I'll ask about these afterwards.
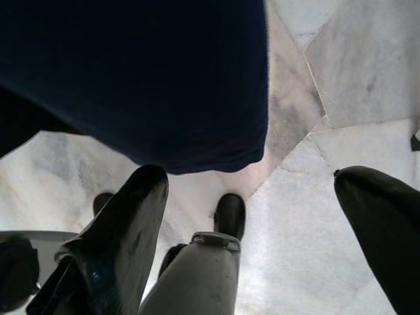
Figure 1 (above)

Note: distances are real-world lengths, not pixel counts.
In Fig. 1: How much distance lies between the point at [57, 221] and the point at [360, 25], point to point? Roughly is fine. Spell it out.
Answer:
eighty-four centimetres
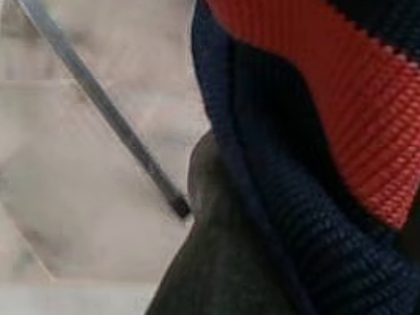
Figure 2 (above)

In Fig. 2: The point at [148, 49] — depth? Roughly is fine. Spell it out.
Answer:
ninety-seven centimetres
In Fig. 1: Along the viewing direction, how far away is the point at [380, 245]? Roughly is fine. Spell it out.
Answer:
eight centimetres
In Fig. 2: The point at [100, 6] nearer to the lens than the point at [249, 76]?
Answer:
no
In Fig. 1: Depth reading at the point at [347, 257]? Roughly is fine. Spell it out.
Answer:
fifty-eight centimetres
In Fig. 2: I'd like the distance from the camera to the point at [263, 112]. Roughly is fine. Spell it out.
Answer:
six centimetres
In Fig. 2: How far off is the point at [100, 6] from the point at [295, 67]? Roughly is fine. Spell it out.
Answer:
one hundred one centimetres
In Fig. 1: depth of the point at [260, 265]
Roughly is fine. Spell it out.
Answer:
sixty centimetres
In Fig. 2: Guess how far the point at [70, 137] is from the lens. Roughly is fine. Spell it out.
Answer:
ninety-two centimetres
